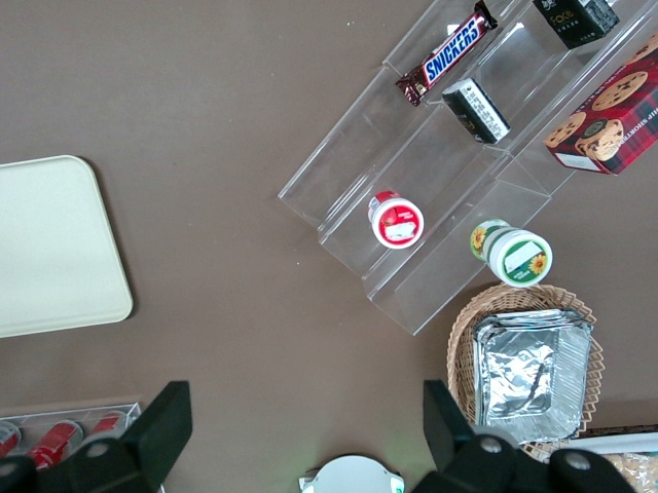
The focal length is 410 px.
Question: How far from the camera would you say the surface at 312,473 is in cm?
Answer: 73.2

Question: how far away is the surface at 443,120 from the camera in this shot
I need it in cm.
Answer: 56.8

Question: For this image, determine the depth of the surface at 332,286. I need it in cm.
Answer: 63.7

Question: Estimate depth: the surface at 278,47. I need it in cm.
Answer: 54.1

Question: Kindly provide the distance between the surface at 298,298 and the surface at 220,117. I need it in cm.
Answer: 29.0

